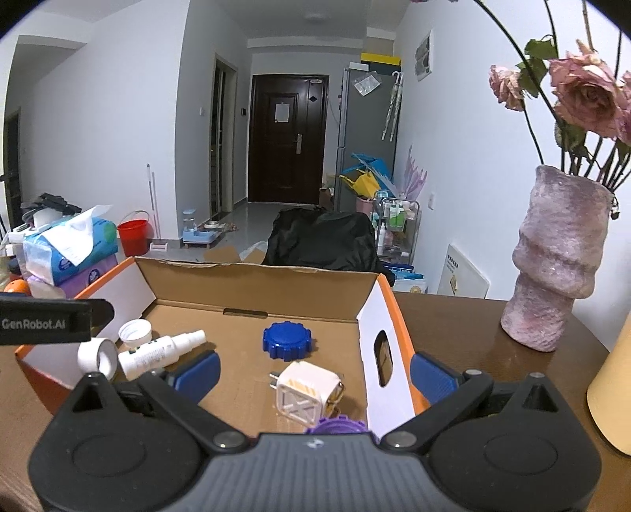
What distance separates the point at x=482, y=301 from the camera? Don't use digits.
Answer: Forty-four centimetres
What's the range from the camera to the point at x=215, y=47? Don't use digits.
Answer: Two hundred thirty-three centimetres
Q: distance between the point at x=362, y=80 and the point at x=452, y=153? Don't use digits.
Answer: One hundred sixty centimetres
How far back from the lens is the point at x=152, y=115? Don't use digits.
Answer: One hundred ninety-nine centimetres
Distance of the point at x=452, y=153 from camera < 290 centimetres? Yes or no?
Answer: Yes
